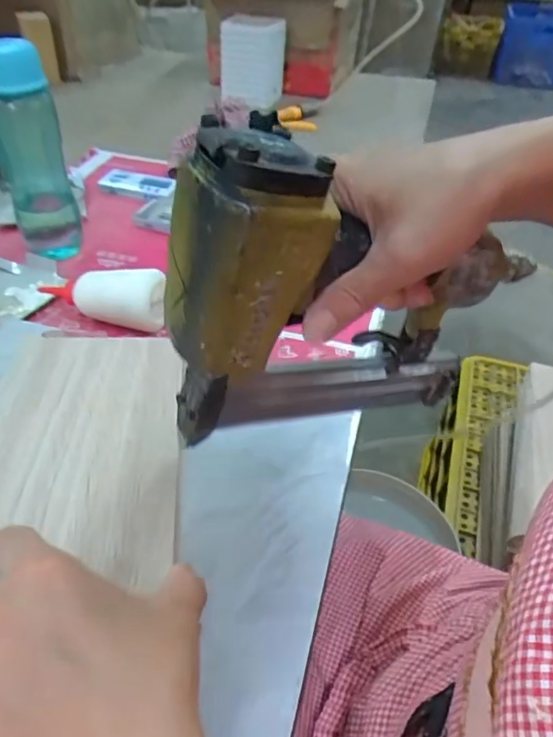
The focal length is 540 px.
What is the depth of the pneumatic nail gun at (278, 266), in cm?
28.8
